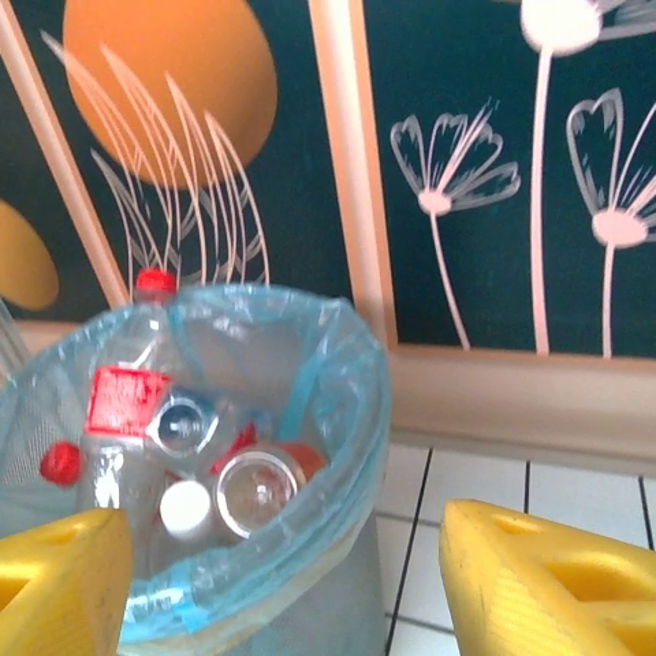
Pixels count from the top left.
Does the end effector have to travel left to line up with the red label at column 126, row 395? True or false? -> True
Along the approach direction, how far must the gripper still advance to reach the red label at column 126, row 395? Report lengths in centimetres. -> 24.0 centimetres from the fingertips.
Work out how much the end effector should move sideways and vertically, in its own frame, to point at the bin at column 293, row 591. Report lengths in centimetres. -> You'd move 0.8 centimetres right and 14.9 centimetres down.
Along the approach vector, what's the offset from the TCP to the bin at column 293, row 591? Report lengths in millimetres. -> 105 millimetres forward.
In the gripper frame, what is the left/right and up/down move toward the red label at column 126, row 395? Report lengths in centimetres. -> It's 10.0 centimetres left and 12.8 centimetres down.
